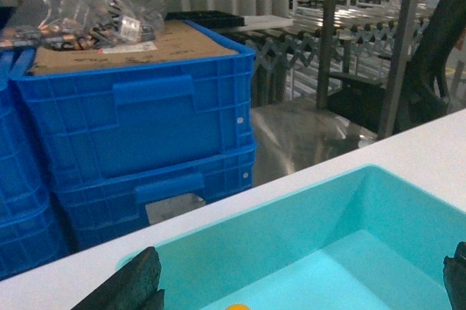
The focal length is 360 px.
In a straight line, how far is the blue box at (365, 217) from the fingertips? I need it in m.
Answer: 0.389 meters.
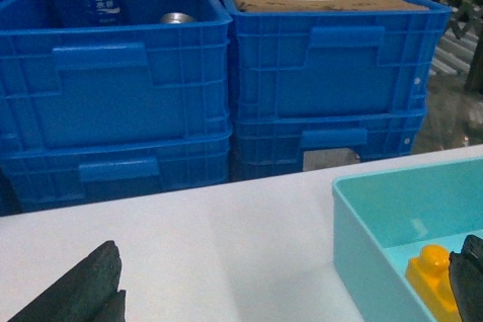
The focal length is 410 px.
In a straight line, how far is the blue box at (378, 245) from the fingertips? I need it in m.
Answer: 0.229 meters.
